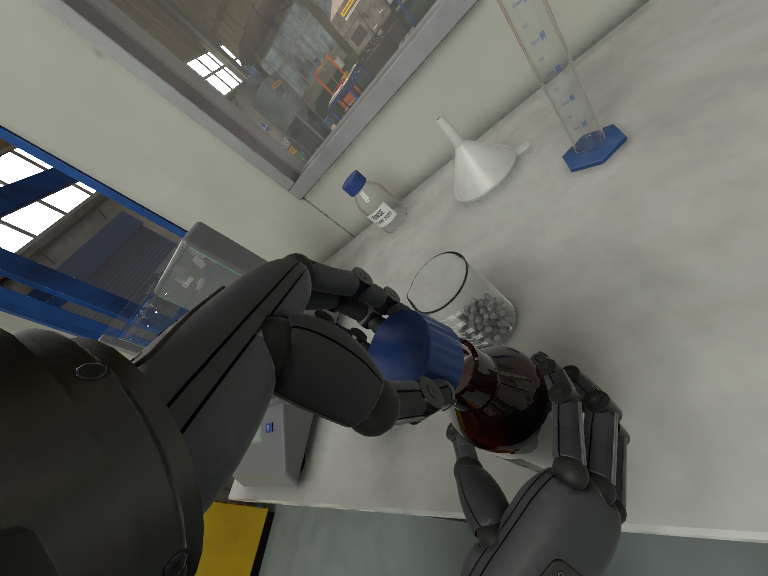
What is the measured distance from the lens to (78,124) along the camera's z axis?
63.7 cm

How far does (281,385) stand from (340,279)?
0.066 meters

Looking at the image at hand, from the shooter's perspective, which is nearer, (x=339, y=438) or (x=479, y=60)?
(x=339, y=438)

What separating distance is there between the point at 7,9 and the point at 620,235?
998 millimetres

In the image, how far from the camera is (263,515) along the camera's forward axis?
1.690 m

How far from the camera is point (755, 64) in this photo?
26.0 centimetres

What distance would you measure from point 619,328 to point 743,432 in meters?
0.086

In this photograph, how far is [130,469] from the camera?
38mm

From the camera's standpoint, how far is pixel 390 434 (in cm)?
35.0

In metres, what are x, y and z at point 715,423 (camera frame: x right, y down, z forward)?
(0.200, 0.082, 0.172)

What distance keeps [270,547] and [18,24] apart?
225.9 centimetres

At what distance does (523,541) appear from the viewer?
126mm

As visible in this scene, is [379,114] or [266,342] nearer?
[266,342]

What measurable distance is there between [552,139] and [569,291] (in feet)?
0.849

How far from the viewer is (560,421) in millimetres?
147

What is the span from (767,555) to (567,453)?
0.921m

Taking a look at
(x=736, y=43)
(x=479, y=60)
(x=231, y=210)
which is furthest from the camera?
(x=231, y=210)

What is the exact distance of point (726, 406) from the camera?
17.3cm

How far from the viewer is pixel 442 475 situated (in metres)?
0.278

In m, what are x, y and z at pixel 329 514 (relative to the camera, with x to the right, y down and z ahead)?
(-0.275, 1.144, 1.445)

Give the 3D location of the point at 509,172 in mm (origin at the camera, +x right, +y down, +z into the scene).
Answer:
(191, -176, 435)

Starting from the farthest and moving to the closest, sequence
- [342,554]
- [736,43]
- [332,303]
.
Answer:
[342,554] → [736,43] → [332,303]

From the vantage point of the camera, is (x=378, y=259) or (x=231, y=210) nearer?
(x=378, y=259)
